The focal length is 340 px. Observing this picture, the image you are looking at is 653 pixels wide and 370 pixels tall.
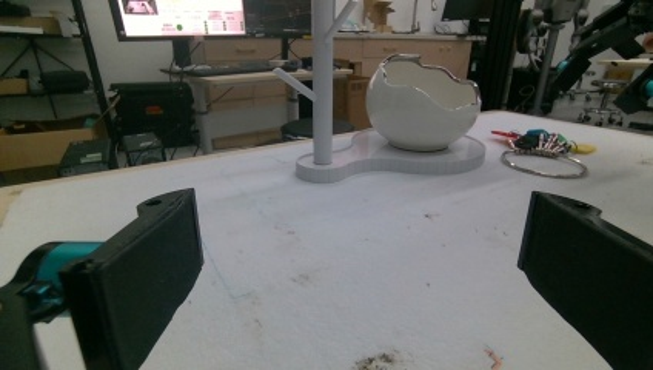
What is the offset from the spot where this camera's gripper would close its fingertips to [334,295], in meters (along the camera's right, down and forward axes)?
(-0.005, 0.057, 0.083)

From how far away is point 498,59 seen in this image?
249.5cm

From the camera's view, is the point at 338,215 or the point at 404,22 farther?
the point at 404,22

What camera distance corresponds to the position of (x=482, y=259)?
0.23m

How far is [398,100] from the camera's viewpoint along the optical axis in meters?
0.36

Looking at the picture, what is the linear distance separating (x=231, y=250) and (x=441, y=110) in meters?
0.26

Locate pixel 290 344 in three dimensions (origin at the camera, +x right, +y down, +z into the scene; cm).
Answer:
(-1.8, 7.8, 16.4)

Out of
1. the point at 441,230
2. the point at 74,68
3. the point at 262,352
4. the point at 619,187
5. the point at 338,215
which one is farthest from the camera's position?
the point at 74,68

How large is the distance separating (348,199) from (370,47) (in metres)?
2.63

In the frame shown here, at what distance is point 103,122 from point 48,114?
580 mm

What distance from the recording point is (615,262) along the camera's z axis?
0.208 ft

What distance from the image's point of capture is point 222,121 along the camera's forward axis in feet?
6.17

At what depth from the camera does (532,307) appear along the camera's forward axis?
0.19m

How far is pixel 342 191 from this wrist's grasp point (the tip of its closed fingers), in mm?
219

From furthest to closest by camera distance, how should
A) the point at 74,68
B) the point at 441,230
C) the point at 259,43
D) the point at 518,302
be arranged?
1. the point at 74,68
2. the point at 259,43
3. the point at 441,230
4. the point at 518,302

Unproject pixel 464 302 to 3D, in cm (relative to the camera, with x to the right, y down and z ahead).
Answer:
(7.9, 6.7, 19.0)

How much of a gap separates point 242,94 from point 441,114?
5.614 feet

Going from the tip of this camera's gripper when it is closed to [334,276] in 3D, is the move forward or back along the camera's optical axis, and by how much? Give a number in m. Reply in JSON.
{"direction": "forward", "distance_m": 0.097}

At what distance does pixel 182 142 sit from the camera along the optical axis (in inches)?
97.61

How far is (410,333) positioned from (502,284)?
0.247 feet

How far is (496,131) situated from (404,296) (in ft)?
1.41

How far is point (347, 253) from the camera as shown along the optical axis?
0.23 m

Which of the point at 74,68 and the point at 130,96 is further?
the point at 74,68

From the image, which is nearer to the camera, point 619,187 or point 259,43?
point 619,187

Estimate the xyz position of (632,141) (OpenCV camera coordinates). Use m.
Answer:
(0.466, -0.067, 0.506)

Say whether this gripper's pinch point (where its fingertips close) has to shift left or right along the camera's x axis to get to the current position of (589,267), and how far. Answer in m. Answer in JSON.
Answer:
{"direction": "right", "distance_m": 0.046}

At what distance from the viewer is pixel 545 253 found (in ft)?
0.27
